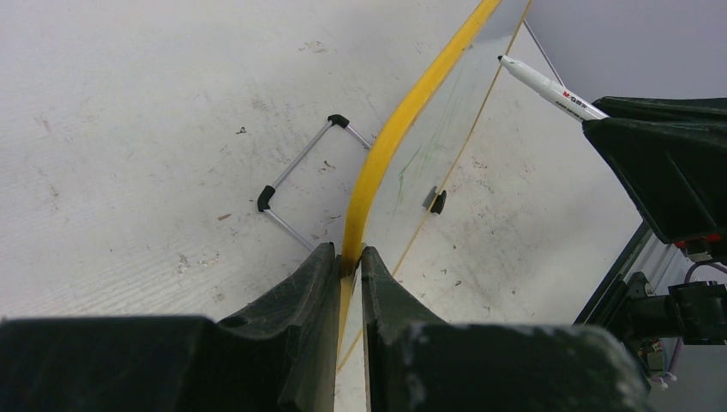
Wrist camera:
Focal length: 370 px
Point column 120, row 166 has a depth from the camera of 30.8 centimeters.
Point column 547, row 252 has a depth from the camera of 55.1 centimeters.
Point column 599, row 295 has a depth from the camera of 58.2 centimeters.
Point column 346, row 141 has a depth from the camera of 43.1 centimeters.
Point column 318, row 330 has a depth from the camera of 9.2 centimeters.
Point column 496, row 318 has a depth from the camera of 46.2 centimeters.
